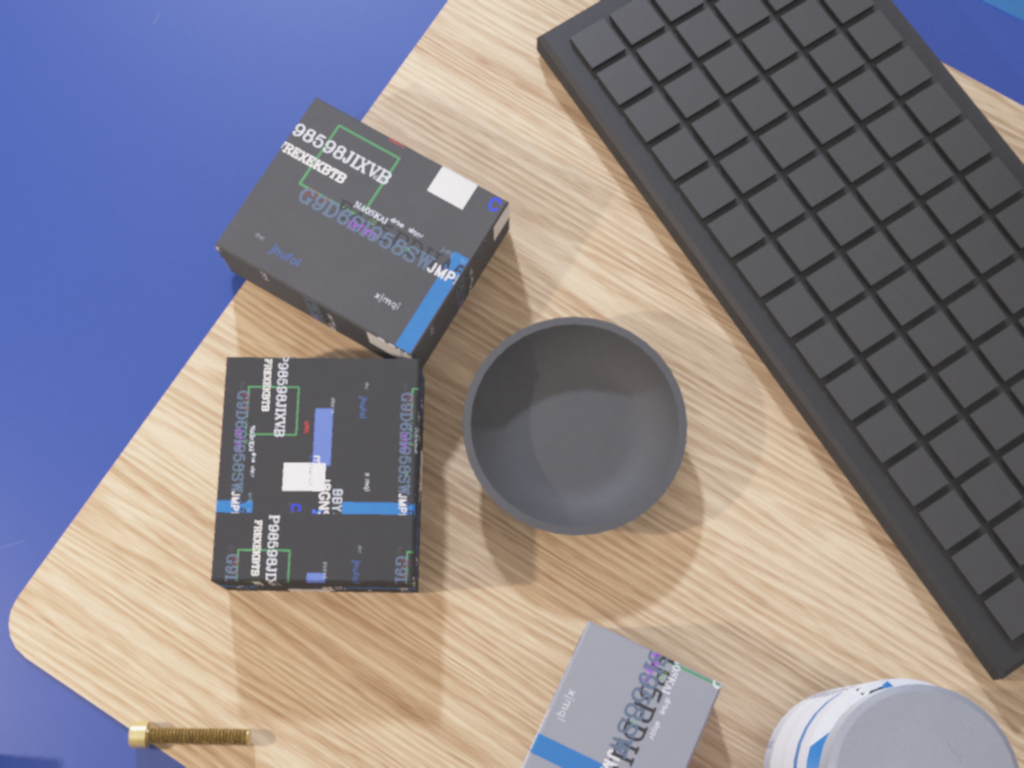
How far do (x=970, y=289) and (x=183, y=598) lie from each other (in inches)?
12.49

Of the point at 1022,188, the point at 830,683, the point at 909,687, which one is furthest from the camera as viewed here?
the point at 1022,188

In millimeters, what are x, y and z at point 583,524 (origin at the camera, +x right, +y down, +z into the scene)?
(26, 51, 491)

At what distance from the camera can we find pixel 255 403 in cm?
48.7

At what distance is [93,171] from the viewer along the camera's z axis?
0.545 metres

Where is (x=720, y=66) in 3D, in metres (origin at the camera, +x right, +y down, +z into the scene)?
(0.083, -0.126, 0.537)

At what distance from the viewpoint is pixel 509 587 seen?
1.642 feet

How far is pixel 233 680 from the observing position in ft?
1.613

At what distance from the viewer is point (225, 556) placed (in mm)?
472

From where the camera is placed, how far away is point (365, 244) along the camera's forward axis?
505 millimetres

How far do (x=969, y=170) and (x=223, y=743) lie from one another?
1.162 ft

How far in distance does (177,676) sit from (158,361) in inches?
4.74

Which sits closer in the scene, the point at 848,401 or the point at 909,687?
the point at 909,687

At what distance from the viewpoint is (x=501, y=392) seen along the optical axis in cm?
51.1

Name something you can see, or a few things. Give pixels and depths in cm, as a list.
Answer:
- bolt (184, 735): 48.0 cm

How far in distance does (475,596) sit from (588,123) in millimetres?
195

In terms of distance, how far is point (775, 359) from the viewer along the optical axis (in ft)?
1.672

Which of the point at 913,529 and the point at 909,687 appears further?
the point at 913,529
